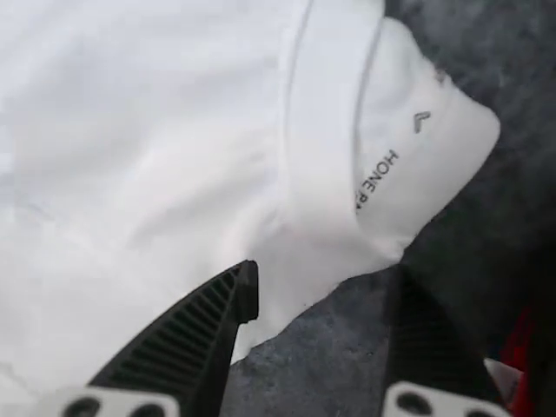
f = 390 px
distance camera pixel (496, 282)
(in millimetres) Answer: 156 mm
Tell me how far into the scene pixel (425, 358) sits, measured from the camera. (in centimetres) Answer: 8.7 cm
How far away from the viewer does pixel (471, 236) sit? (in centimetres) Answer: 14.9 cm
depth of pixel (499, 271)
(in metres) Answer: 0.154 m
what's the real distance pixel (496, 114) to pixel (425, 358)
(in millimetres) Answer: 91 mm
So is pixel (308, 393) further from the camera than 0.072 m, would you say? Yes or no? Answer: yes
